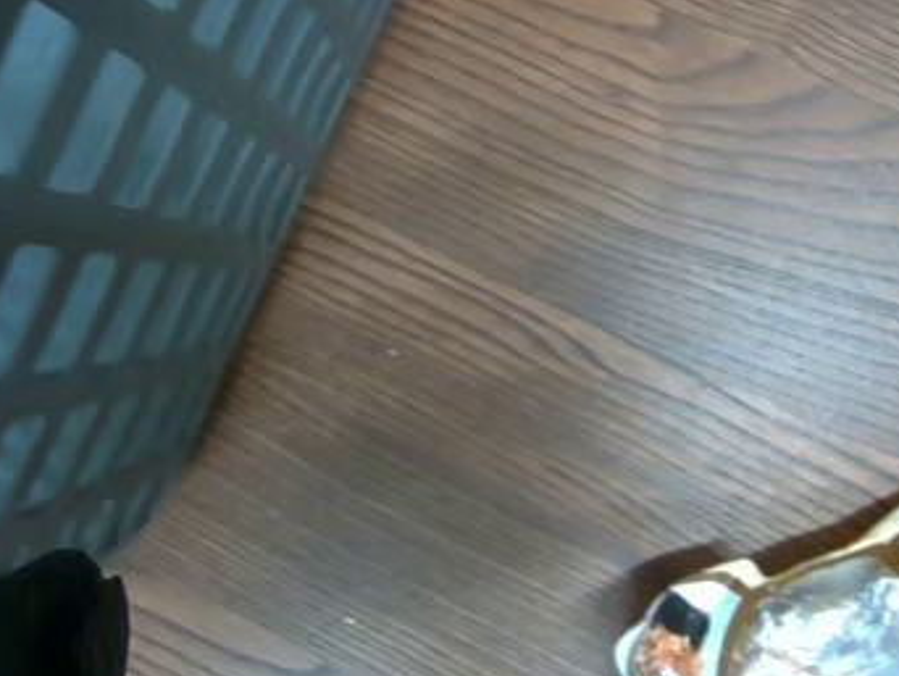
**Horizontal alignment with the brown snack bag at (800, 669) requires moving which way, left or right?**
Right

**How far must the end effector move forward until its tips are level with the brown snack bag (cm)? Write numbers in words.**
Fourteen centimetres

